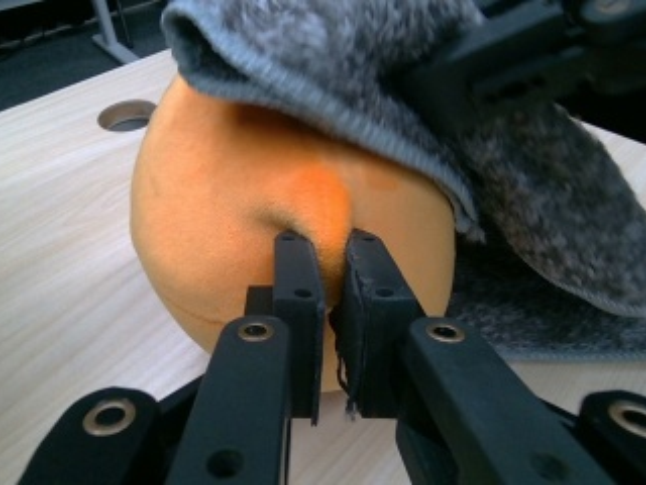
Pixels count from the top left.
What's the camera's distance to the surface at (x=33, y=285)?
227 mm, roughly.
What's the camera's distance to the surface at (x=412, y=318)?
76 mm, roughly.
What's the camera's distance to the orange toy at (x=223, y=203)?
100 mm, roughly.
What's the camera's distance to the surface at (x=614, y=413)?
59 mm, roughly.
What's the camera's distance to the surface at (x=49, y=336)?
207 mm, roughly.
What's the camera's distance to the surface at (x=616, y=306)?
169 mm, roughly.
